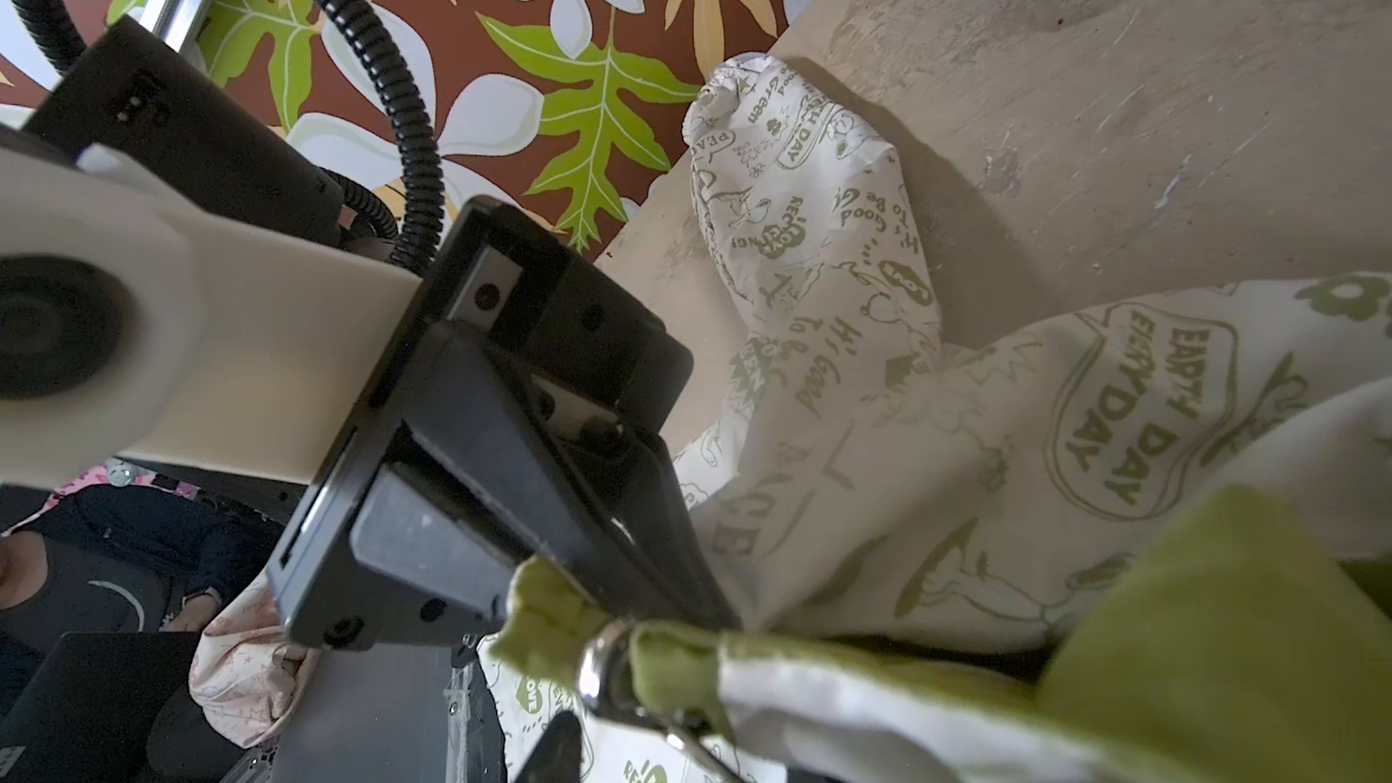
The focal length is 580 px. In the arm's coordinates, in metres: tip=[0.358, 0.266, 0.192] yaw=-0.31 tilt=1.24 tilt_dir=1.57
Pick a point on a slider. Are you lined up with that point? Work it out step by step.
Slider: at (606, 670)
Spot straight below the gripper: (682, 740)
Error right in the picture ≈ 0.009 m (measured in the arm's xy plane; from this camera angle, the point appears left of the landing spot)
Error up in the picture ≈ 0.003 m
Picture right, in the arm's axes = (cos(yaw), sin(yaw)) = (cos(-0.31), sin(-0.31)) = (0.952, -0.305)
Picture up, in the arm's axes = (-sin(yaw), cos(yaw)) = (0.305, 0.952)
Move = error right × picture right + error up × picture up = 0.009 × (0.952, -0.305) + 0.003 × (0.305, 0.952) = (0.009, 0.000) m
New position = tip + move = (0.358, 0.266) + (0.009, 0.000) = (0.367, 0.266) m
Length of the move = √(0.009² + 0.000²) = 0.009 m
Lined up (within 0.02 m)? 0.009 < 0.02, so yes
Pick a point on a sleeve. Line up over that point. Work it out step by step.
Sleeve: at (804, 192)
Spot straight below the gripper: (682, 740)
Error right in the picture ≈ -0.023 m (measured in the arm's xy plane; from this camera angle, the point appears right of the landing spot)
Error up in the picture ≈ 0.348 m
Picture right, in the arm's axes = (cos(yaw), sin(yaw)) = (cos(-0.31), sin(-0.31)) = (0.952, -0.305)
Picture up, in the arm's axes = (-sin(yaw), cos(yaw)) = (0.305, 0.952)
Move = error right × picture right + error up × picture up = -0.023 × (0.952, -0.305) + 0.348 × (0.305, 0.952) = (0.084, 0.338) m
New position = tip + move = (0.358, 0.266) + (0.084, 0.338) = (0.442, 0.604) m
Length of the move = √(0.084² + 0.338²) = 0.348 m
Lined up to begin with (within 0.02 m)? 0.348 ≥ 0.02, so no
